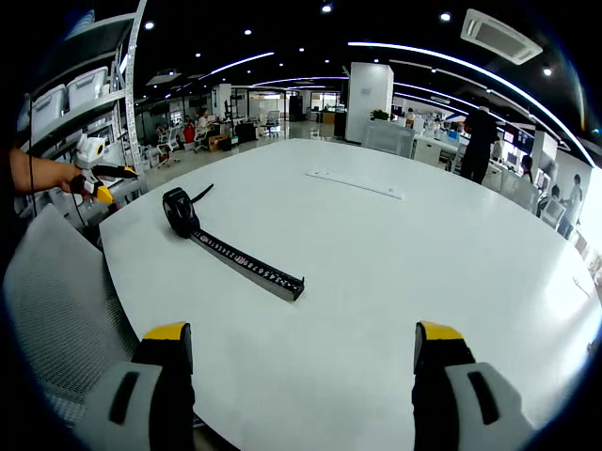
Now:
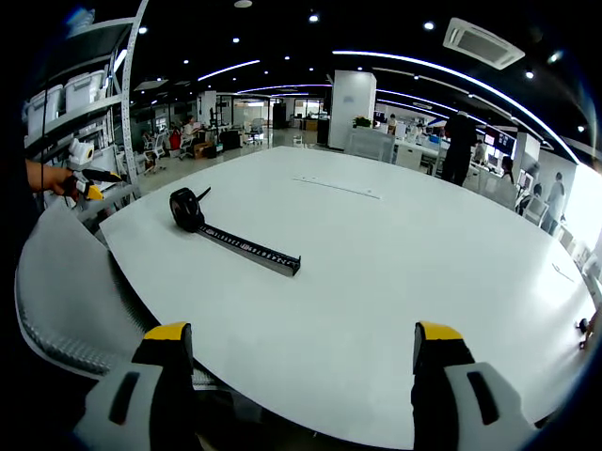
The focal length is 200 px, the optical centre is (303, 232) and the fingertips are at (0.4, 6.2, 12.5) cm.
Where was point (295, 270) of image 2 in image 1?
[297, 293]
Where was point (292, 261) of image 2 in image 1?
[293, 283]
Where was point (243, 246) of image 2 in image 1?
[238, 259]
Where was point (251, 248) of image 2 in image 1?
[247, 262]
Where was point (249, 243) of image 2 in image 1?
[245, 256]
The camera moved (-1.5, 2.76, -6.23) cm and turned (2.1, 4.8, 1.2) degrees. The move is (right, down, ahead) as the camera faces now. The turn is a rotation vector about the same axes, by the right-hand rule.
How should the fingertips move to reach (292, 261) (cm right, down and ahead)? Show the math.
Match in image 1: (293, 283)
Lens distortion: small
Corrected for the turn = (293, 283) rotated by (-2.1, -4.8, -1.2) degrees = (277, 292)
Shift in y = 292 - 261 = 31 px
Pixels from centre = 292 - 232 = 60 px
Depth = (focal length · move down - pixels from centre · move ahead) / shift = (200 · 2.76 - 60 · (-6.23)) / 31 = (552 - (-373.8)) / 31 = 925.8 / 31 = 29.9 cm
Right of the camera ≈ -1.8 cm
Down from the camera ≈ 4.5 cm
Offset = (right, down, depth) - fingertips = (-1.8, 4.5, 29.9) - (0.4, 6.2, 12.5) = (-2.2, -1.7, 17.4) cm
Between the fingers? no
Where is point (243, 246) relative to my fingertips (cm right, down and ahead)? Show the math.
Match in image 1: (238, 259)
Lens distortion: small
Corrected for the turn = (238, 259) rotated by (-2.1, -4.8, -1.2) degrees = (219, 269)
Shift in x = 219 - 243 = -24 px
Pixels from centre = 219 - 303 = -84 px
Depth = (focal length · move right - pixels from centre · move ahead) / shift = (200 · (-1.5) - (-84) · (-6.23)) / (-24) = (-300 - 523.32) / (-24) = -823.32 / (-24) = 34.3 cm
Right of the camera ≈ -10.8 cm
Down from the camera ≈ 2.6 cm
Offset = (right, down, depth) - fingertips = (-10.8, 2.6, 34.3) - (0.4, 6.2, 12.5) = (-11.2, -3.6, 21.8) cm
Between the fingers? no
